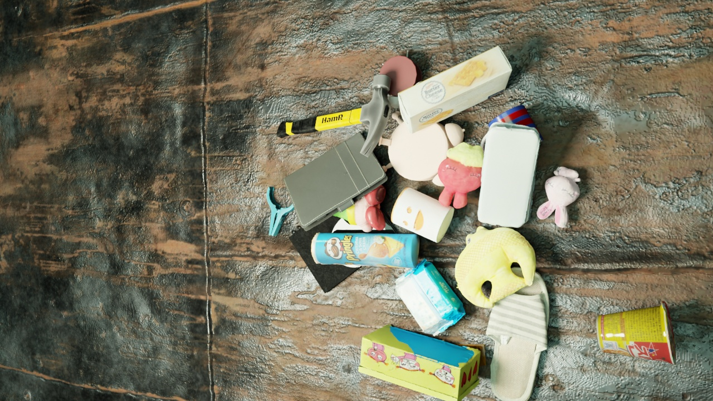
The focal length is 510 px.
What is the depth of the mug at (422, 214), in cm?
105.6
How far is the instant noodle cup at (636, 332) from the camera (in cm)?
89.7
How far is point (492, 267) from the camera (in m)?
0.970
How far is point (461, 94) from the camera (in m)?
0.950
